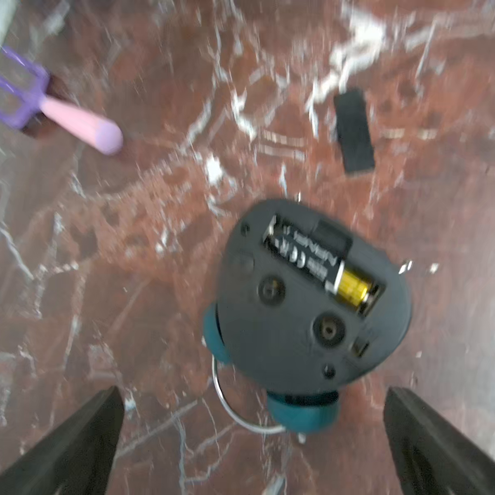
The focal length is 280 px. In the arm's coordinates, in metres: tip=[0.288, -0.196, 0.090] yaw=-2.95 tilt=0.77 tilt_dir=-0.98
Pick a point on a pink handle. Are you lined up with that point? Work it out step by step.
Pink handle: pixel (89, 126)
Where the gripper would land if lowered straight down: (272, 385)
Offset right in the image ~ -0.166 m
Offset up in the image ~ 0.174 m
Image right, in the arm's axes = (cos(yaw), sin(yaw)) = (cos(-2.95), sin(-2.95)) = (-0.982, -0.190)
Image up, in the arm's axes = (-sin(yaw), cos(yaw)) = (0.190, -0.982)
Move = offset right * image right + offset up * image up = -0.166 * (-0.982, -0.190) + 0.174 * (0.190, -0.982) = (0.196, -0.139) m
Goal = tip + move = (0.288, -0.196) + (0.196, -0.139) = (0.484, -0.335) m
Distance to move = sqrt(0.196**2 + (-0.139)**2) = 0.240 m
Lined up (within 0.02 m)? 0.240 >= 0.02, so no
